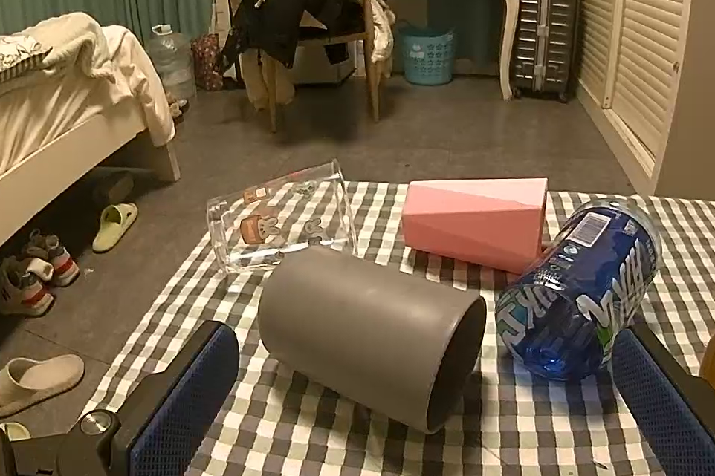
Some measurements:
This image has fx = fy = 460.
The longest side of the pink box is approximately 97 millimeters.
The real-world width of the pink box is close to 57 millimeters.
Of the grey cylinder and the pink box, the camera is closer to the grey cylinder.
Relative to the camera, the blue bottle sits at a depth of 210 millimeters.
